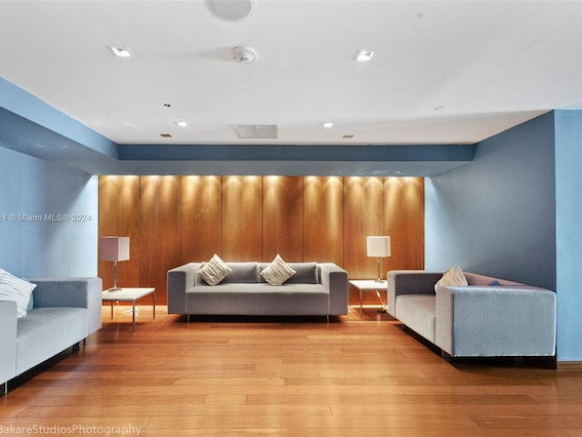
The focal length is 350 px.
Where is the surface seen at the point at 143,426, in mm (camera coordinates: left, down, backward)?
(967, 1364, -2306)

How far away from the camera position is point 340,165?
16.9ft

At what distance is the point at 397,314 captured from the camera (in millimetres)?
4657

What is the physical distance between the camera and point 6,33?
2.06m

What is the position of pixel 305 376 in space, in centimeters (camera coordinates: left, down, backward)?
(-13, 139, -309)

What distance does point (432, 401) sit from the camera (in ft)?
8.76

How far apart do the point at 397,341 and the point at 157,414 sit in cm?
275

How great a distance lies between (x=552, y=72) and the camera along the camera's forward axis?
2642mm

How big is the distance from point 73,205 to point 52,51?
11.7ft

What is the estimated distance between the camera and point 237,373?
3.14 m

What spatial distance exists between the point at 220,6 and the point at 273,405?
2.59 metres

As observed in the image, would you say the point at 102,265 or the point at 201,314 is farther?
the point at 102,265

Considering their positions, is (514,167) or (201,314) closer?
(514,167)

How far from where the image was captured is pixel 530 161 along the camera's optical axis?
3.69 meters

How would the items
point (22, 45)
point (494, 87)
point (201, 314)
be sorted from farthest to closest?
point (201, 314) > point (494, 87) > point (22, 45)

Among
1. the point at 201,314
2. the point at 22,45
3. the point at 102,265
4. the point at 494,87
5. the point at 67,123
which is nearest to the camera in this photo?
the point at 22,45

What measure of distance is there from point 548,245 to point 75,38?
4.24 m

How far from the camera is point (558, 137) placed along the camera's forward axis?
3394mm

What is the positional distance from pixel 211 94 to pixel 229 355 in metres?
2.55

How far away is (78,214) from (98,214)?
602mm

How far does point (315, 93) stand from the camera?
10.1 feet

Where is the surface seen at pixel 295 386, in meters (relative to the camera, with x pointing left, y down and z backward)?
(-0.04, 1.38, -2.90)

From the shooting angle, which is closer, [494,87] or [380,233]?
[494,87]
